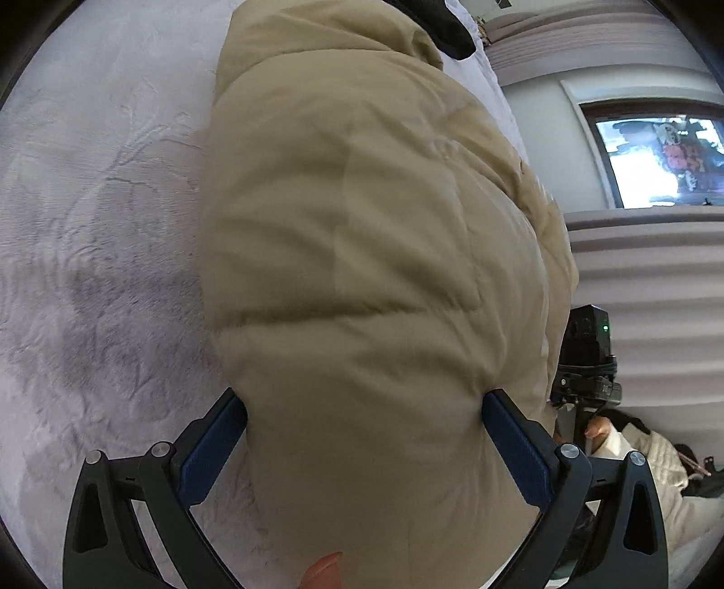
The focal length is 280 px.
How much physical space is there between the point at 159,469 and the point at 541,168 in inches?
62.17

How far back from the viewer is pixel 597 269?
870 mm

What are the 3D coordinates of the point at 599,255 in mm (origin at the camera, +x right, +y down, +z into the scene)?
(996, -227, 852)

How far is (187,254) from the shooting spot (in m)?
0.11

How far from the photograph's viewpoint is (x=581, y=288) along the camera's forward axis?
3.098ft

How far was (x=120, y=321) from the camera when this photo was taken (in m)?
0.09

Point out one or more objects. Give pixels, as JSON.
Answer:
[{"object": "black garment", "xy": [446, 27]}, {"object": "window", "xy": [652, 158]}, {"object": "pale grey embossed blanket", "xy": [91, 226]}, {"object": "folded tan puffer jacket", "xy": [375, 253]}]

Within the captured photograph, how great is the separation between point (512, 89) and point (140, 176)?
6.097 ft

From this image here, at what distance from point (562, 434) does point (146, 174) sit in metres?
0.42

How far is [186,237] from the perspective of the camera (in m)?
0.11

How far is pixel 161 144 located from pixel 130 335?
91mm

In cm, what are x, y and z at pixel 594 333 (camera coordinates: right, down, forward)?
(25.2, 2.6, 22.8)

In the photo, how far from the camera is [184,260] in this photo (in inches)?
4.40

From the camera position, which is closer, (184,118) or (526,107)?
(184,118)

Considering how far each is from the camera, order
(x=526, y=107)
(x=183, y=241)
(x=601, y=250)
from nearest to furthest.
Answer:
(x=183, y=241) < (x=601, y=250) < (x=526, y=107)

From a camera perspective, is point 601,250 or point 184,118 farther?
point 601,250

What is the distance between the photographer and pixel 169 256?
106 millimetres

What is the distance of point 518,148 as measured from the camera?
641 millimetres
